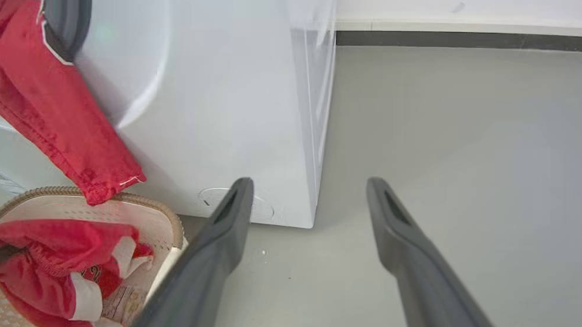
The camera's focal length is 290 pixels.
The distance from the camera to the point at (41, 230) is 31.0 centimetres.
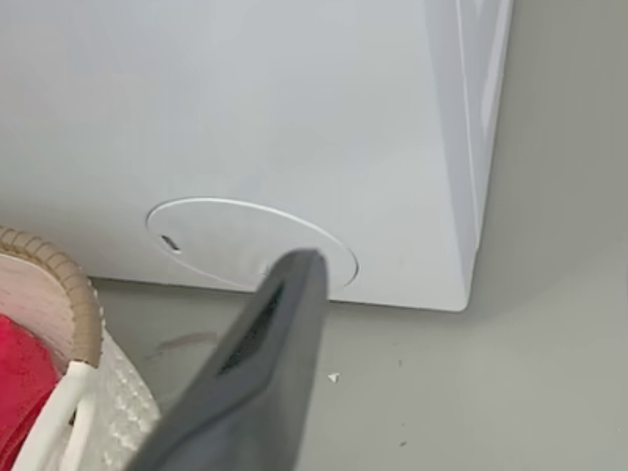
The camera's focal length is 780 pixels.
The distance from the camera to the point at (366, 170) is 34.8 centimetres.
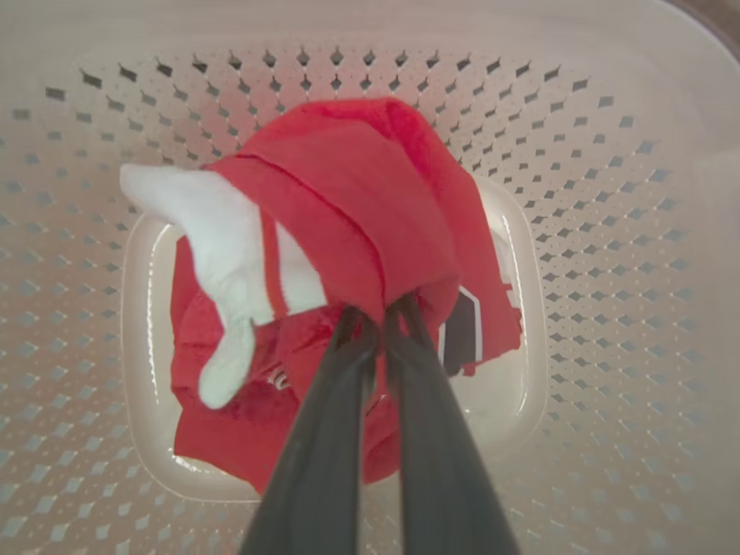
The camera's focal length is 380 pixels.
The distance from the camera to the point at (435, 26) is 13.5 centimetres.
